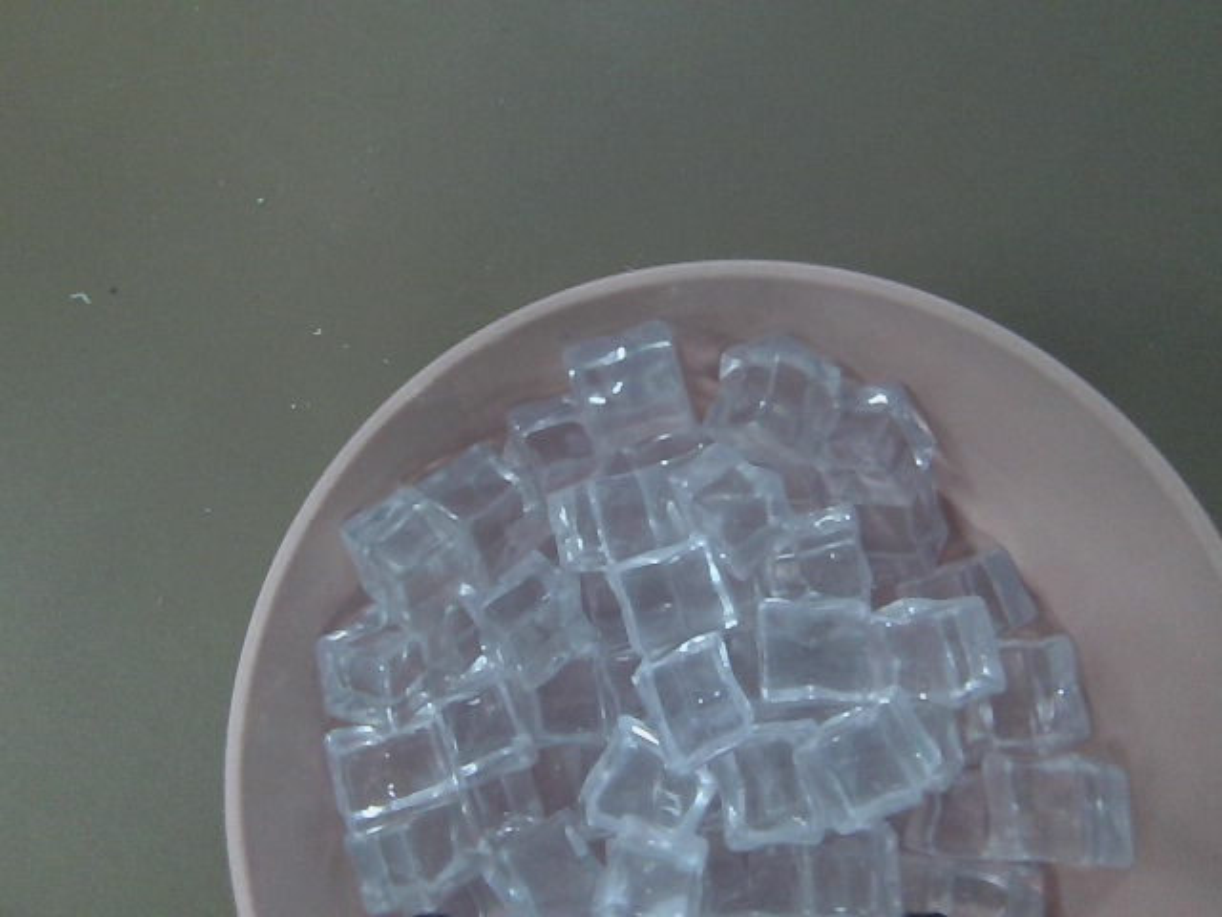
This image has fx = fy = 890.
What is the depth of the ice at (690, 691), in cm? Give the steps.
Actual span ≈ 2.5 cm
Endpoints: (673, 651), (717, 752)
Span in pixels = √((717 − 673)² + (752 − 651)²) = 110 px
Depth = focal length × actual span / span in pixels = 890 × 2.5 / 110 = 20.2 cm
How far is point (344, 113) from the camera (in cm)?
29.4
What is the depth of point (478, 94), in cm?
28.9
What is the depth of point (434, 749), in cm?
20.1
